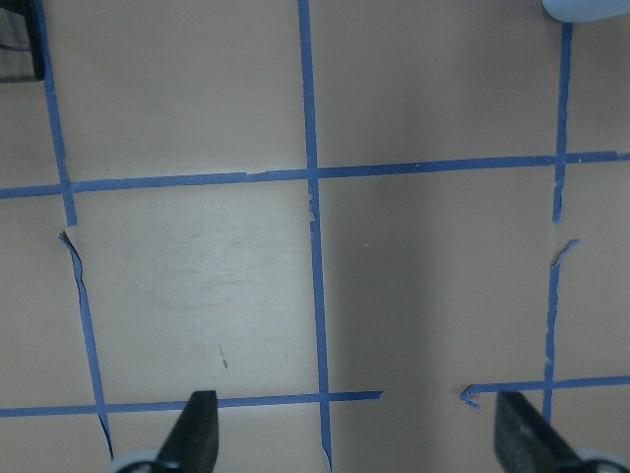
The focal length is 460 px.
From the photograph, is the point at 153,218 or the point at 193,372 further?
the point at 193,372

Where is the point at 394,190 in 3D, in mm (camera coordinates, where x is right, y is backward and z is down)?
(75, -446, -47)

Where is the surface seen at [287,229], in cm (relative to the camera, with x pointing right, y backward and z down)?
(-2.9, -45.3, -0.9)

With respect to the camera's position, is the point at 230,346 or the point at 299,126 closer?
the point at 299,126

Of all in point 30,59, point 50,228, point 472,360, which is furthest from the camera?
point 472,360

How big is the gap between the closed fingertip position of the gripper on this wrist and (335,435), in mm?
373

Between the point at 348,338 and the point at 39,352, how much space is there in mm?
324

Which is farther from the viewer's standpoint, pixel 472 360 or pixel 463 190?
pixel 472 360

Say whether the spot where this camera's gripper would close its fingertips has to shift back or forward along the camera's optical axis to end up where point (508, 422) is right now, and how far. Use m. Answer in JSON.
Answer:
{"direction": "back", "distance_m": 0.026}

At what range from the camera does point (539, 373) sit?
1.593ft

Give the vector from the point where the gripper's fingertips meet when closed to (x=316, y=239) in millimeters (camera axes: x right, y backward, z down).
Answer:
(-14, -296, -56)

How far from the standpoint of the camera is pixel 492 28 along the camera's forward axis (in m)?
0.417

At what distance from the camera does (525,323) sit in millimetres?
474

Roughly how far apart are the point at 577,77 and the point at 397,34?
0.174 meters

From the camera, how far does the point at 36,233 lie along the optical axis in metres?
0.452

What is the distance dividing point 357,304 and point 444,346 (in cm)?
10.2

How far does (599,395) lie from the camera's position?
1.611 ft

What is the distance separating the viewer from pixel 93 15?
412 mm

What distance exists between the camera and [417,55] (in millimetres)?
422

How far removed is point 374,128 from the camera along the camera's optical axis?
0.434 meters

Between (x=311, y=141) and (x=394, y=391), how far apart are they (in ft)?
0.907

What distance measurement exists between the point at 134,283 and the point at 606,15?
0.481 m

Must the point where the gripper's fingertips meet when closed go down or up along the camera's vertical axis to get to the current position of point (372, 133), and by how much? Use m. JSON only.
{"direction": "up", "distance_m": 0.157}

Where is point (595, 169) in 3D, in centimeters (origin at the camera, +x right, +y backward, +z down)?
(27.0, -44.3, -6.6)

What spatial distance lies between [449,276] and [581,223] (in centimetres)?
13.9

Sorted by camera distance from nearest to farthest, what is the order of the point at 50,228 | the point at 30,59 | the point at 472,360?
the point at 30,59 → the point at 50,228 → the point at 472,360

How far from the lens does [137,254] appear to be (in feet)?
1.500
